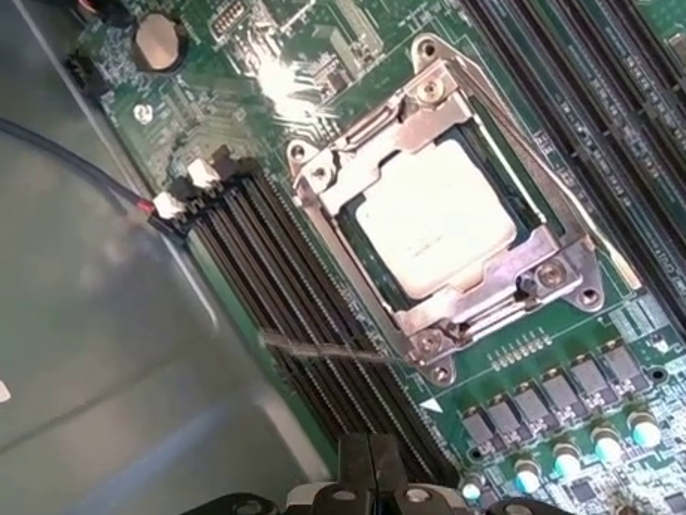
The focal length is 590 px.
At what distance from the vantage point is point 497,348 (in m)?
0.20

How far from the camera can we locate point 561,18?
17.9cm

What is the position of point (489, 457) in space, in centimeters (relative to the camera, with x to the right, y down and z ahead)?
(5.3, 7.3, 21.1)

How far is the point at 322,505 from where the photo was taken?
0.10 meters

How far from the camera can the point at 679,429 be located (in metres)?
0.19

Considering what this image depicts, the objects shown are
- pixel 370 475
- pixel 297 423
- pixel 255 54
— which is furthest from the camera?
pixel 297 423

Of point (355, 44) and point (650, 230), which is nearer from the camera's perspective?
point (650, 230)

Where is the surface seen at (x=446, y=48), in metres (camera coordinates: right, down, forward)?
(0.033, -0.067, 0.193)

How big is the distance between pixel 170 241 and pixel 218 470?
3.70 inches

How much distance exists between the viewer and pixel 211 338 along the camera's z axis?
22.7 cm

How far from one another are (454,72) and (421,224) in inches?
1.93

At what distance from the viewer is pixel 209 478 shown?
19.0cm

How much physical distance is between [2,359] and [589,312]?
0.18 meters

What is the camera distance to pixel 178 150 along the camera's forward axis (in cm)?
23.6

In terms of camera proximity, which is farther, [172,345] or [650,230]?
[172,345]

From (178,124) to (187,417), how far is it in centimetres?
11.4

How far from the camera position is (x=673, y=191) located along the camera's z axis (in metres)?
0.18
